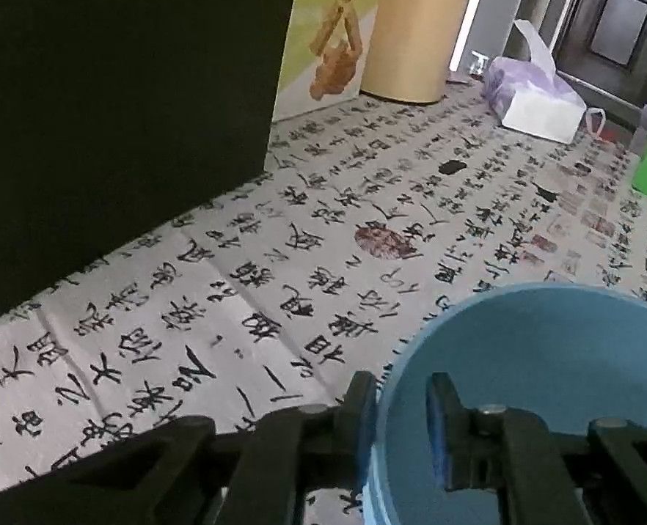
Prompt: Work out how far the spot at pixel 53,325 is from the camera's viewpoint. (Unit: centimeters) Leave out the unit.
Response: 28.3

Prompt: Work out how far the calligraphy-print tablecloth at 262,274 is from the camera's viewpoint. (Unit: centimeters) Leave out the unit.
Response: 35.2

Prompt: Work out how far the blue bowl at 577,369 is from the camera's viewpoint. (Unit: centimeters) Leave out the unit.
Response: 20.7

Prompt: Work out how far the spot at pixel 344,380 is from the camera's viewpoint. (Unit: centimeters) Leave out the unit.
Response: 29.5

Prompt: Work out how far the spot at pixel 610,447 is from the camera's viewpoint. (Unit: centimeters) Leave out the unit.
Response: 8.0

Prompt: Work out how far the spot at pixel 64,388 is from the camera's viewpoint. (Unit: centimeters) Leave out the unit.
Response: 25.4

